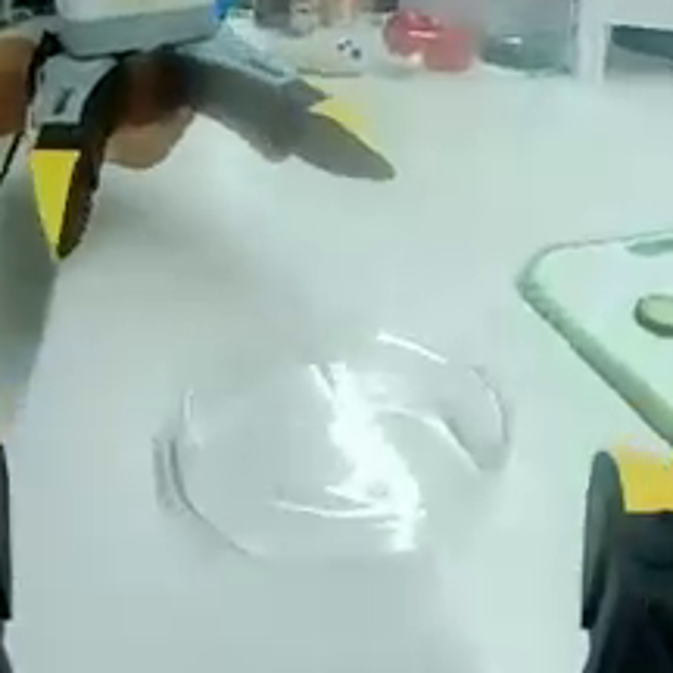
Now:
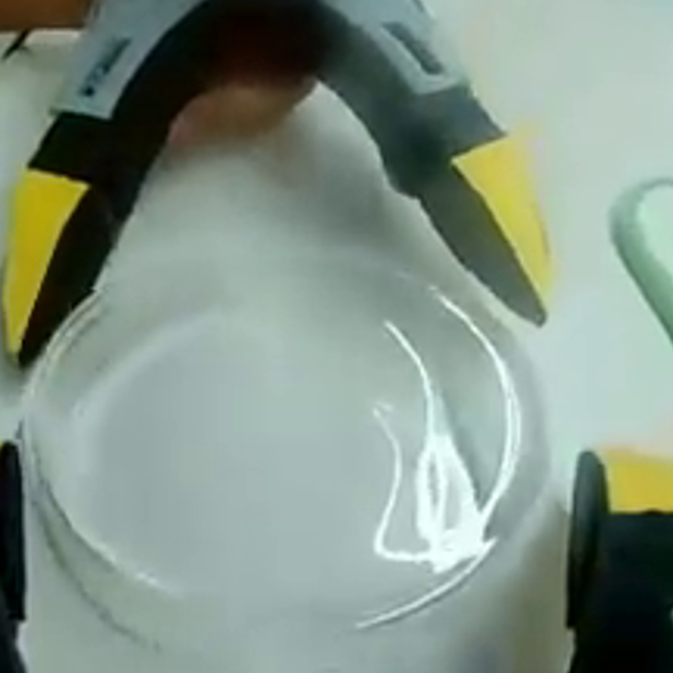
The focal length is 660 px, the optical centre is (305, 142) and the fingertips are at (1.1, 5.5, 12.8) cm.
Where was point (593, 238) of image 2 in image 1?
[503, 293]
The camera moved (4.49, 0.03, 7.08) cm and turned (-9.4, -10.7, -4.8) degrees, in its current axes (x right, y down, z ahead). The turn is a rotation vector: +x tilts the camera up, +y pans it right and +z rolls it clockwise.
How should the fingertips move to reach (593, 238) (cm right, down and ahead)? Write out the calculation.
In image 1: (503, 293)
Lens distortion: too large to triangulate
Depth: about 21.0 cm
Right of the camera: about 9.9 cm
Down from the camera: about 3.3 cm
Offset = (right, down, depth) - fingertips = (9.9, 3.3, 21.0) - (1.1, 5.5, 12.8) = (8.8, -2.2, 8.2) cm
Between the fingers? no
